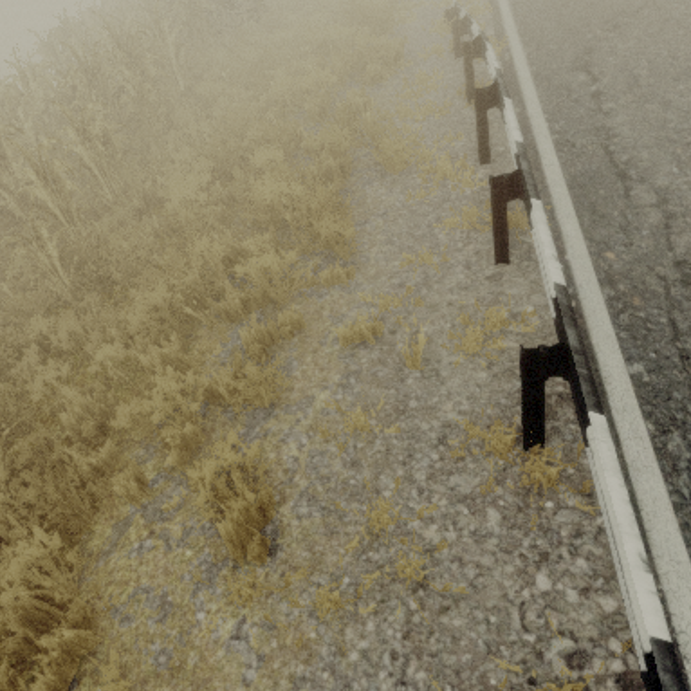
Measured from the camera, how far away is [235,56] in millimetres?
11733

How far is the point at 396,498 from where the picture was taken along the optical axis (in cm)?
415

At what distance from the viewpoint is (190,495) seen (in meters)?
4.48

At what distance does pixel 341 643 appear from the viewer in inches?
140

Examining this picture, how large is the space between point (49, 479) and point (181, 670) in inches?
66.2

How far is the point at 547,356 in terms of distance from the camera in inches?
139

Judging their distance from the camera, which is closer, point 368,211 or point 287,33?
point 368,211

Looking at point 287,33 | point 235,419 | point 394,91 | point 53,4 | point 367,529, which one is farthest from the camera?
point 53,4

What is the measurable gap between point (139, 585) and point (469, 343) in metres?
3.01

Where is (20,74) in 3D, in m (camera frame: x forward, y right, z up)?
(9.78, -6.11, 5.08)

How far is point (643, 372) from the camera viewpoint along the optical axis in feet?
14.0

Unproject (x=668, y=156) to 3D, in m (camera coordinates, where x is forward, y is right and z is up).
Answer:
(5.94, 3.27, 1.96)

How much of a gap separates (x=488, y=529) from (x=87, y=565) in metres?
2.83

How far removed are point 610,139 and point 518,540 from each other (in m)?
4.73

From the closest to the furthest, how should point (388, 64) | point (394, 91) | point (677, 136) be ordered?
point (677, 136)
point (394, 91)
point (388, 64)

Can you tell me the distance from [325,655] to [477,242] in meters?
3.94

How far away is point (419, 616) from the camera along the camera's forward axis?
3626 millimetres

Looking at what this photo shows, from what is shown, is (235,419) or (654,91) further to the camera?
(654,91)

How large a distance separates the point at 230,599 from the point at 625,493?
7.86ft

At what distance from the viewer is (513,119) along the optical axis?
549cm

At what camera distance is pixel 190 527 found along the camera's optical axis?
4.29 meters

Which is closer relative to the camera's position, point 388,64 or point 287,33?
point 388,64

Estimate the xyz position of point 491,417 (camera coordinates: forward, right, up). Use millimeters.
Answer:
(4450, 1049, -492)
